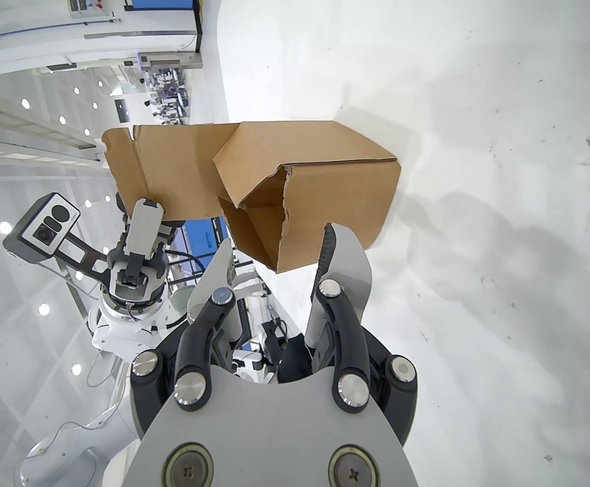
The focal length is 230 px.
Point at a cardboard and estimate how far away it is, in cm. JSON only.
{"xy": [304, 193], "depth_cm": 12.6}
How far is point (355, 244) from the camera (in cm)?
9.8
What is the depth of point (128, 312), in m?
0.259
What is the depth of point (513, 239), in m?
0.094
